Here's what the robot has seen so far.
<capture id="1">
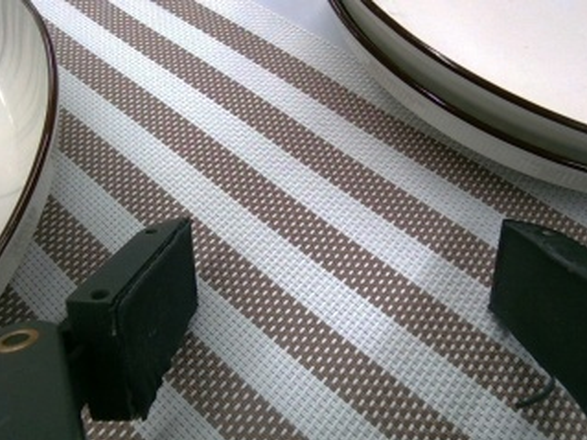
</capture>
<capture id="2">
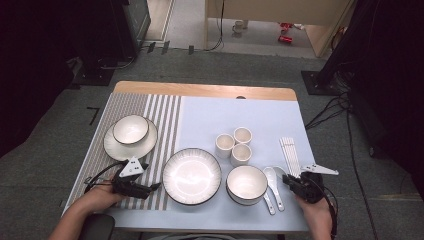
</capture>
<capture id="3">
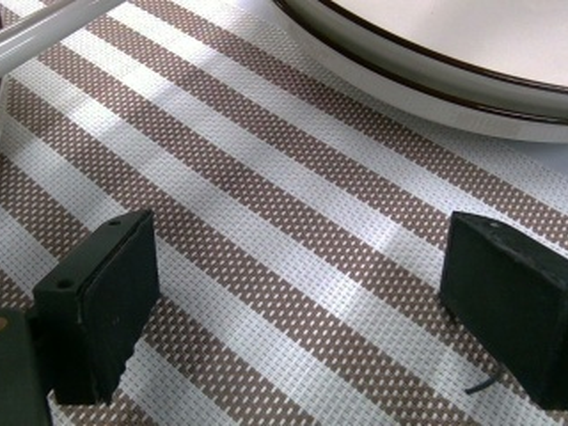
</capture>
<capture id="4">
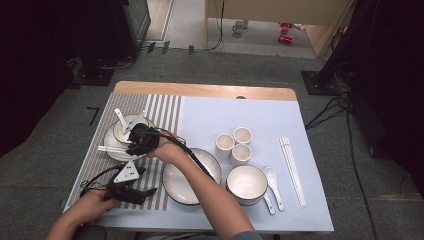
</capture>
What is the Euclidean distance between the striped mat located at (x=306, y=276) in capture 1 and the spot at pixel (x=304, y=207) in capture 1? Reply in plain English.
A string stretched from the striped mat located at (x=306, y=276) in capture 1 to the spot at pixel (x=304, y=207) in capture 1 would measure 2.1 centimeters.
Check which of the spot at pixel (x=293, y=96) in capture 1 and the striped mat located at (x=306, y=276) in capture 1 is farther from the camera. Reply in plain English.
Ranking the spot at pixel (x=293, y=96) in capture 1 and the striped mat located at (x=306, y=276) in capture 1 by depth, the farther comes out as the spot at pixel (x=293, y=96) in capture 1.
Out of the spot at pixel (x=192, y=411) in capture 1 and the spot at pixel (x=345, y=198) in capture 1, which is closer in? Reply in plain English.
Checking the spot at pixel (x=192, y=411) in capture 1 against the spot at pixel (x=345, y=198) in capture 1, the one with less depth is the spot at pixel (x=192, y=411) in capture 1.
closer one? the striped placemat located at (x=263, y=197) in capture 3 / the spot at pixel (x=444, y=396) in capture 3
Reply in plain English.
The striped placemat located at (x=263, y=197) in capture 3 and the spot at pixel (x=444, y=396) in capture 3 differ in depth, and the closer of them is the spot at pixel (x=444, y=396) in capture 3.
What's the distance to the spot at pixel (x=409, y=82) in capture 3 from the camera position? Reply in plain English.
In camera coordinates, the spot at pixel (x=409, y=82) in capture 3 has a depth of 9.4 centimeters.
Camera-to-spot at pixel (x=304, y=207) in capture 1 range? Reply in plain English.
The distance from the camera to the spot at pixel (x=304, y=207) in capture 1 is 11.4 centimeters.
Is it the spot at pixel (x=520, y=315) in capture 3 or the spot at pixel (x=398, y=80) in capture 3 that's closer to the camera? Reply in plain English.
Comparing the spot at pixel (x=520, y=315) in capture 3 and the spot at pixel (x=398, y=80) in capture 3, the smaller distance from the camera belongs to the spot at pixel (x=520, y=315) in capture 3.
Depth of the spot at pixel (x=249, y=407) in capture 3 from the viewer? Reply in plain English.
The distance between the camera and the spot at pixel (x=249, y=407) in capture 3 comes out to 8.8 centimeters.
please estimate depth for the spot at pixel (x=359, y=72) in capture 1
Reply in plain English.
The distance between the lens and the spot at pixel (x=359, y=72) in capture 1 is 14.0 centimeters.
